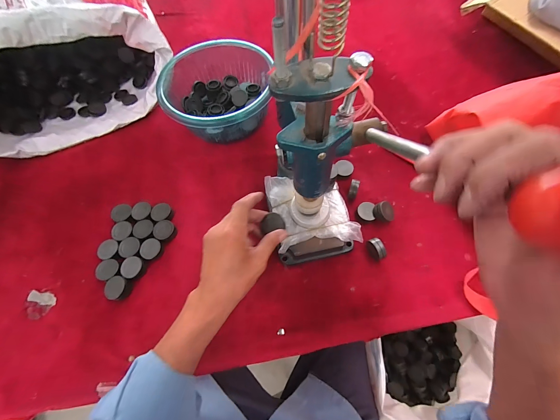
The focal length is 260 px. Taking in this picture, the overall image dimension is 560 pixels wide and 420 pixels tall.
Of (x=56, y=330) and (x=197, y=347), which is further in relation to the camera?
(x=56, y=330)

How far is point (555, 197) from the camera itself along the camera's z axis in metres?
0.107

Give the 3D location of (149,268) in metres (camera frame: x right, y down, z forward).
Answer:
(-0.200, 0.091, 0.393)

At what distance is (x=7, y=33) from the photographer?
0.400 m

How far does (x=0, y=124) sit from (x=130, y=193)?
1.151 ft

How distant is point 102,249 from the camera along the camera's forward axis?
403 millimetres

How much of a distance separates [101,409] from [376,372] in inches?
18.22

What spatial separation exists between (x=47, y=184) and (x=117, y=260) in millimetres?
239

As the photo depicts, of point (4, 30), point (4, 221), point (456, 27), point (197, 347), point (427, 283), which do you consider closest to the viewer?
point (197, 347)

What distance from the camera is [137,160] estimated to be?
0.497 m

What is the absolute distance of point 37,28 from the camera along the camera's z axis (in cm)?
41.4

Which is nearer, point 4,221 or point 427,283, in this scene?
point 427,283

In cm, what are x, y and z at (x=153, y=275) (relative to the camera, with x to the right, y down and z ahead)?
(-19.3, 10.0, 39.0)

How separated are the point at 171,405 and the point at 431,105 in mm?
646

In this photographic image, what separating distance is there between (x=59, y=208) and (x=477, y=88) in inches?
32.07

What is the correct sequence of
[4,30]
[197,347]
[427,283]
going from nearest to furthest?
[197,347], [427,283], [4,30]

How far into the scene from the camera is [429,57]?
0.584 metres

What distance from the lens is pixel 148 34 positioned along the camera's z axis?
488mm

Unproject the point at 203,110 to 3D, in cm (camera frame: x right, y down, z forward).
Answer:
(-15.5, -20.3, 52.2)

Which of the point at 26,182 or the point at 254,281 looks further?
the point at 26,182

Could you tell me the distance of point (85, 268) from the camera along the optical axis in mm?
406

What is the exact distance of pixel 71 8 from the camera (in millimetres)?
422

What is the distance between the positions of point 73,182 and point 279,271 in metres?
0.422
